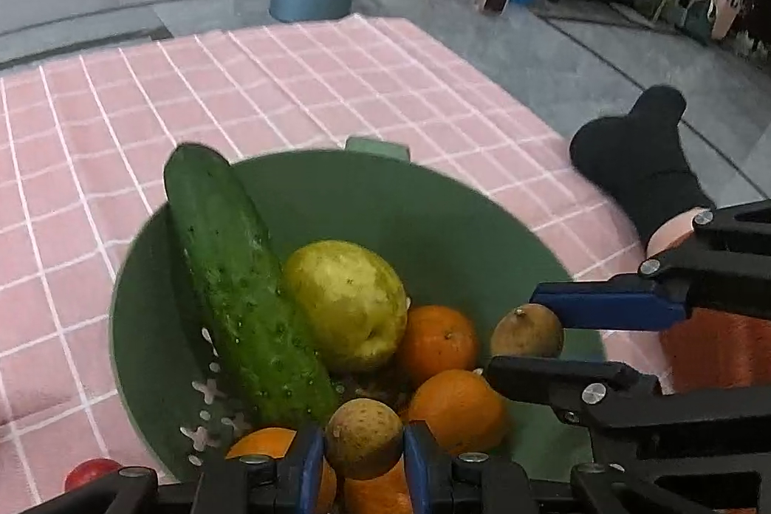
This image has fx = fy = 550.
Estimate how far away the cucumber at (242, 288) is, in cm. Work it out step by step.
Physical size ≈ 3.4 cm
Edge pixels: (201, 307), (282, 271)
Apparent size = √((282 − 201)² + (307 − 271)²) = 89 px
Depth = focal length × physical size / apparent size = 550 × 3.4 / 89 = 21.0 cm
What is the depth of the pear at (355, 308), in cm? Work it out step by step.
Physical size ≈ 6.3 cm
Edge pixels: (319, 240), (385, 365)
Apparent size = √((385 − 319)² + (365 − 240)²) = 141 px
Depth = focal length × physical size / apparent size = 550 × 6.3 / 141 = 24.6 cm
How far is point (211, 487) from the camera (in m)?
0.097
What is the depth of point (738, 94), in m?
2.321
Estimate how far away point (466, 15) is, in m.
1.822
